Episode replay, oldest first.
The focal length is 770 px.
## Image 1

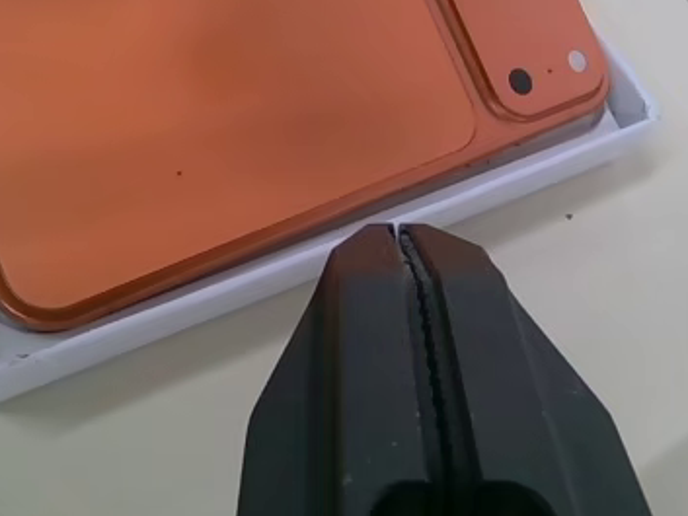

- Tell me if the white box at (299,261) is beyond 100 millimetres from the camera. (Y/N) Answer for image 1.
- Y.
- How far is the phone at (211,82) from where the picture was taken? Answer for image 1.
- 160 millimetres.
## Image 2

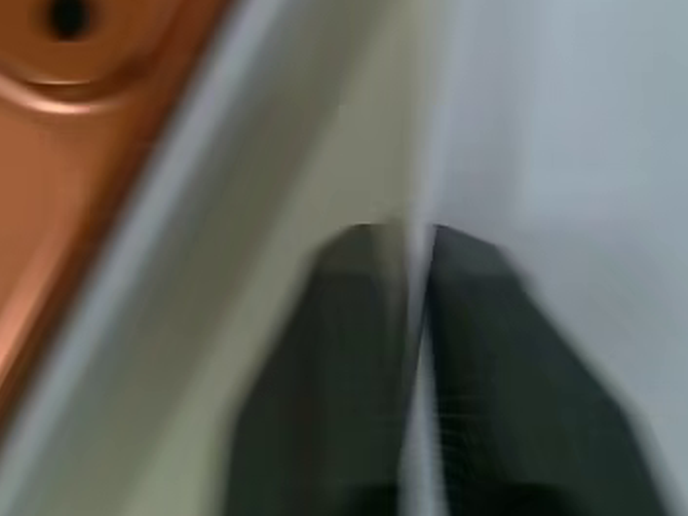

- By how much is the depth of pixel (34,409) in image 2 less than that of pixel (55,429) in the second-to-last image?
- 57 millimetres.
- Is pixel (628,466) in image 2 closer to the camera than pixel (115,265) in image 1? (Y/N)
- Y.
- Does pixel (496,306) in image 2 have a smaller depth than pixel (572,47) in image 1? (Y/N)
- Y.
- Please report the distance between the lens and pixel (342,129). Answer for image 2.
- 113 millimetres.
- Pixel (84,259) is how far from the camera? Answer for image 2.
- 96 millimetres.
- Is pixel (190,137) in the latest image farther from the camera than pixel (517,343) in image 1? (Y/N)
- Y.
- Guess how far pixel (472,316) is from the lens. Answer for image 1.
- 75 millimetres.
